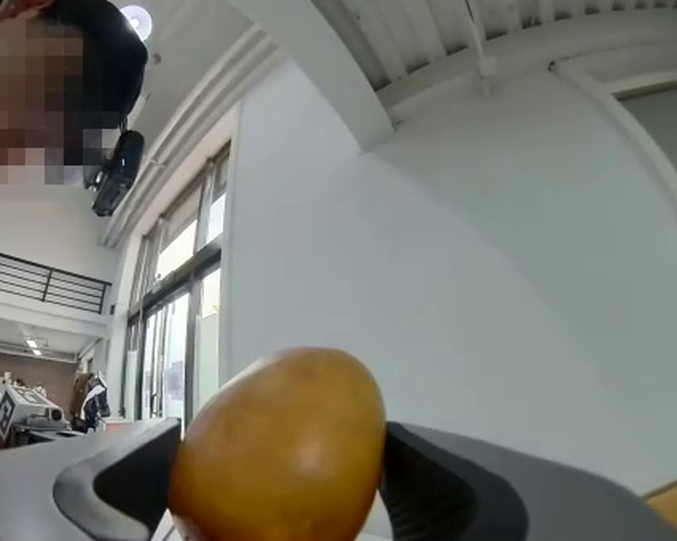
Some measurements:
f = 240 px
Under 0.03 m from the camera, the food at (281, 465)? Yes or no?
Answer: no
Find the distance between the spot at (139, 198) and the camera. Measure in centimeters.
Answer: about 359.9 cm
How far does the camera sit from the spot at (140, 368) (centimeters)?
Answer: about 253.4 cm
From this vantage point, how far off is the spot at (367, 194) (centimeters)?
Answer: about 106.8 cm
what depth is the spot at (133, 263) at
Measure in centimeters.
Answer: about 377.7 cm
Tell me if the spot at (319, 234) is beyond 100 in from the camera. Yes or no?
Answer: no
